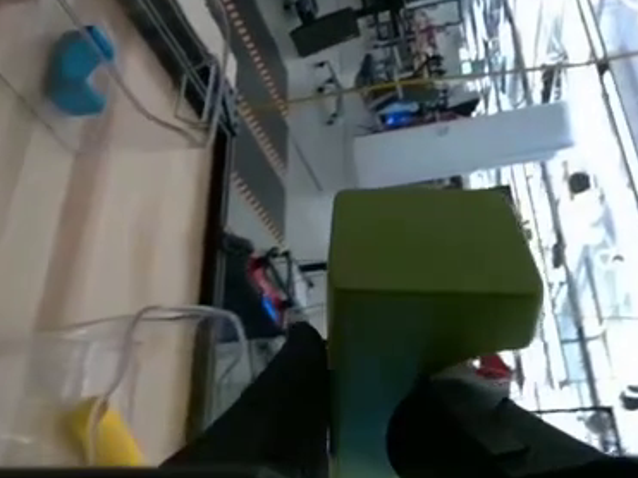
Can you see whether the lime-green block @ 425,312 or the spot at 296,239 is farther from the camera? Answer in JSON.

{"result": "spot at 296,239"}

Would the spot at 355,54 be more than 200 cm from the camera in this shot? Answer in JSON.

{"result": true}

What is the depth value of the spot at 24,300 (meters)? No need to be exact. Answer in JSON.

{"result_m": 0.36}

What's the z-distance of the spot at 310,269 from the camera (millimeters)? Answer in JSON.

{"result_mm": 3791}

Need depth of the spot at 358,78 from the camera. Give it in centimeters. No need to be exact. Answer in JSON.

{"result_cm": 473}

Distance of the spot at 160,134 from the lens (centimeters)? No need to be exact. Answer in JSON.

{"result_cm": 58}

